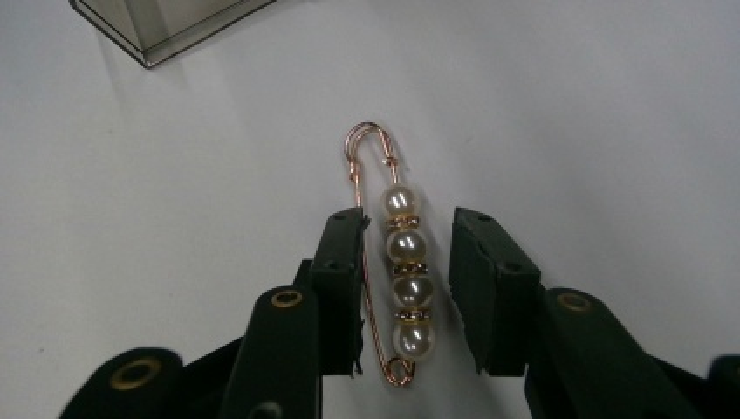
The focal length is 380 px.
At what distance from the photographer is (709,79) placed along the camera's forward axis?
0.382 ft

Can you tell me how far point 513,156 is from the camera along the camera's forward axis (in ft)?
0.382

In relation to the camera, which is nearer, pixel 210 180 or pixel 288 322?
pixel 288 322

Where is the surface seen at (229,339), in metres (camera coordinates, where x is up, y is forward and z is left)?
(-0.038, 0.111, 0.041)

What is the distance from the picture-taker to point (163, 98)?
134 millimetres

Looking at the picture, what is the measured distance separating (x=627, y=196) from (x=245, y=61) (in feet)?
0.431

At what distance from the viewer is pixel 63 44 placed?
0.475ft

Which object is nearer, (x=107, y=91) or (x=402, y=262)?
(x=402, y=262)

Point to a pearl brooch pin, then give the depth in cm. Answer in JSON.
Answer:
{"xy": [398, 269], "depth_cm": 10.7}

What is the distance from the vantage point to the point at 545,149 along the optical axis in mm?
116

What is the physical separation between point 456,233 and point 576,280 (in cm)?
4.4

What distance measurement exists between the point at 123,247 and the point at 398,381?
0.096 meters

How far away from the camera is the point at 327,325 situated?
0.071 metres

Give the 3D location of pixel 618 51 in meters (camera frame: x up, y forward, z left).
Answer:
(0.051, 0.122, -0.081)

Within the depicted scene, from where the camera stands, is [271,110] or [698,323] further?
[271,110]

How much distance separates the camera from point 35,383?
113 millimetres

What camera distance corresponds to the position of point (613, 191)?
0.111 metres

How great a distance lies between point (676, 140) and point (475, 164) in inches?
2.35
